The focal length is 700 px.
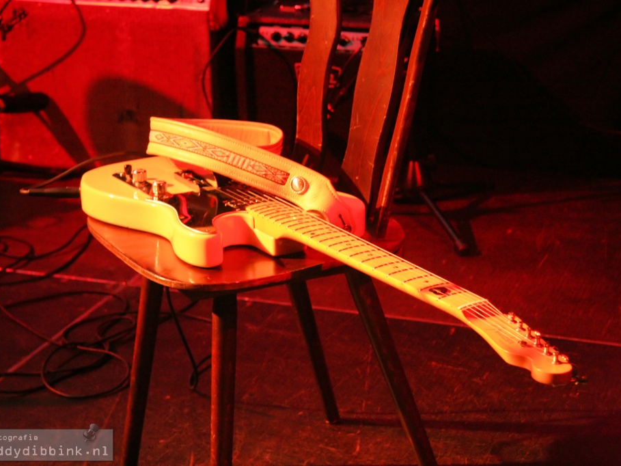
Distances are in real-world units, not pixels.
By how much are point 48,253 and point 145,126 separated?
76cm

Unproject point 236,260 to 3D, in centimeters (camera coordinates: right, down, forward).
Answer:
(-9, 3, 80)

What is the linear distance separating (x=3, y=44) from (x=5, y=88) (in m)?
0.16

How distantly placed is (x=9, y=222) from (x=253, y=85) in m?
1.00

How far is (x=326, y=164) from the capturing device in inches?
108

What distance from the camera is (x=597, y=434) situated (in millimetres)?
1247

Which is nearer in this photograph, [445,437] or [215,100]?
[445,437]

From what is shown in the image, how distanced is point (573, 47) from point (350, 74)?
2.83 ft

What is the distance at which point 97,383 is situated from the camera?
1396 mm

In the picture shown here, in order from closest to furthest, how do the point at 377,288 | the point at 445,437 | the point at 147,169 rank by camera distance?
the point at 147,169, the point at 445,437, the point at 377,288

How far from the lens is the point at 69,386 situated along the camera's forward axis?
1.38 meters

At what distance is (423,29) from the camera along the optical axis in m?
0.82

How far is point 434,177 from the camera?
2.76 m

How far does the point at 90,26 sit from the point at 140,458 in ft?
6.01

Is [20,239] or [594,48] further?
[594,48]

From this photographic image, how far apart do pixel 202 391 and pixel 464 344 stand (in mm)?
593

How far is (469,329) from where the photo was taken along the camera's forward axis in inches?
64.9

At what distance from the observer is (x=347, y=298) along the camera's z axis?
1785 mm

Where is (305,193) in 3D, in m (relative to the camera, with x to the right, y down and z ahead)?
(-0.01, -0.05, 0.86)

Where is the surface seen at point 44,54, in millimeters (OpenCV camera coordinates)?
(-986, -663, 2602)

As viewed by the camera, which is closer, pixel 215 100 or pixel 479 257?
pixel 479 257

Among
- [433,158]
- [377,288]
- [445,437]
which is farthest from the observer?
[433,158]

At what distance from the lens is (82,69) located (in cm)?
258
